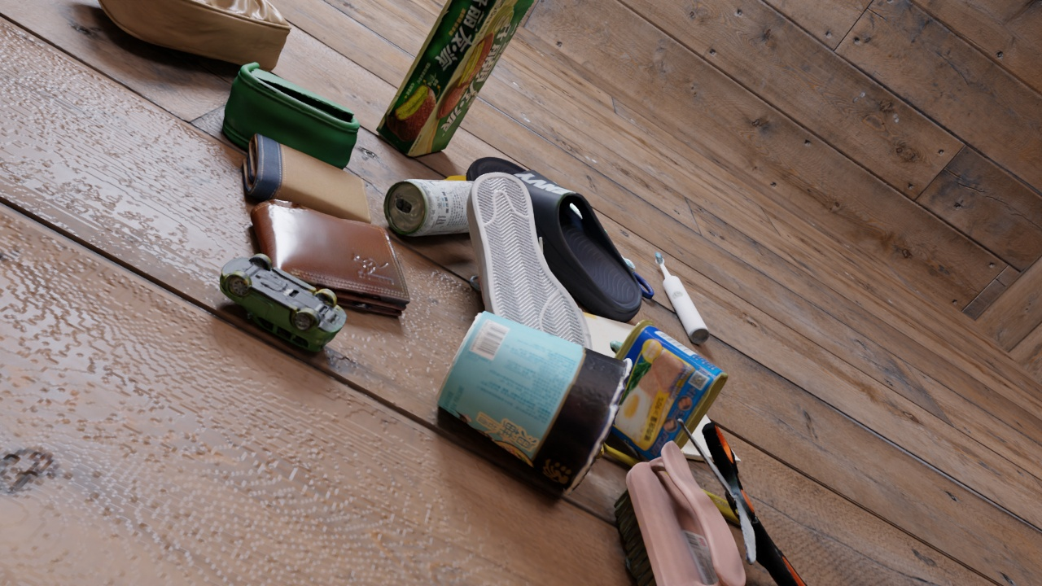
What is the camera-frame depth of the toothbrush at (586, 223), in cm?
106.4
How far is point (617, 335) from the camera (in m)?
0.778
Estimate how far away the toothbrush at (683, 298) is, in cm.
106.5
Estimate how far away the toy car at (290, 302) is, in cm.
52.9
